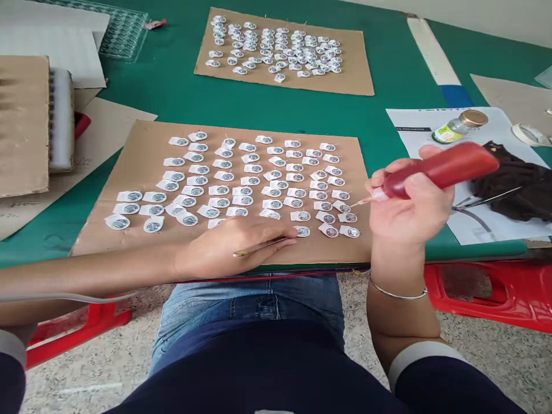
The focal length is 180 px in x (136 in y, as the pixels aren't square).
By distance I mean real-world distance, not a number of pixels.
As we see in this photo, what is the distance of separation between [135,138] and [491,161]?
43.9 cm

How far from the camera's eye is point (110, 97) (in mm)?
333

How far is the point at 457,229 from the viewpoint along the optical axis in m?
0.31

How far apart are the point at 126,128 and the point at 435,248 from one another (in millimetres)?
593

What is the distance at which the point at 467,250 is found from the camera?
308mm

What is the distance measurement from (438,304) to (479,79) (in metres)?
1.20

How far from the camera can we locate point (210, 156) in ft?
0.99

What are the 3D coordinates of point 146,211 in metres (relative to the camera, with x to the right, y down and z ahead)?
(-0.179, 0.008, 0.251)

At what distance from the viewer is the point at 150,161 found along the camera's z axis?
0.29 m

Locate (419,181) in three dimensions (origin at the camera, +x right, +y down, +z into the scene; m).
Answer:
(0.115, -0.027, 0.140)

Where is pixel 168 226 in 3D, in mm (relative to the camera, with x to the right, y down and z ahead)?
(-147, 35, 248)

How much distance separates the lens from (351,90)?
0.41 m

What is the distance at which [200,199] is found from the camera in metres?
0.27

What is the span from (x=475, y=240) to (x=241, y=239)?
40.2 centimetres

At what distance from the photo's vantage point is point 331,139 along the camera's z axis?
349 mm

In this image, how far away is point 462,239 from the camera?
299 mm

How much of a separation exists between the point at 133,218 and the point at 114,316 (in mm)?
904
